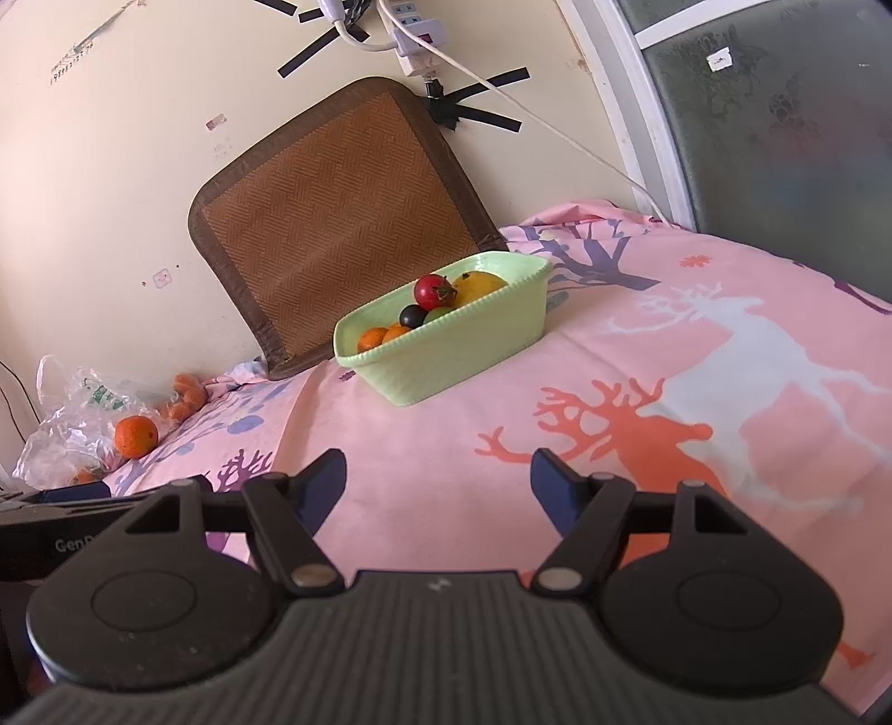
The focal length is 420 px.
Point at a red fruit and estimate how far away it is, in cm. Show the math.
Location: (435, 293)
Endpoints: (414, 296), (452, 286)
Apparent span = sqrt((452 - 414)**2 + (296 - 286)**2) = 39 px
Physical span ~ 2.8 cm
Distance from the camera = focal length * physical span / apparent span = 420 * 2.8 / 39 = 30.2 cm
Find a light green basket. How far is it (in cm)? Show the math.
Location: (472, 338)
Endpoints: (355, 370), (548, 277)
Apparent span = sqrt((548 - 355)**2 + (370 - 277)**2) = 214 px
Physical span ~ 14.8 cm
Distance from the camera = focal length * physical span / apparent span = 420 * 14.8 / 214 = 29.0 cm
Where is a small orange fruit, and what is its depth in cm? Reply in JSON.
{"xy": [134, 434], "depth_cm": 46.4}
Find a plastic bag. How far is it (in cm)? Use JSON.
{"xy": [97, 401], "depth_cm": 51.1}
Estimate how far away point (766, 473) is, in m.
0.126
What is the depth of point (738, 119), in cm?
30.5
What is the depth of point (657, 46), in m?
0.352
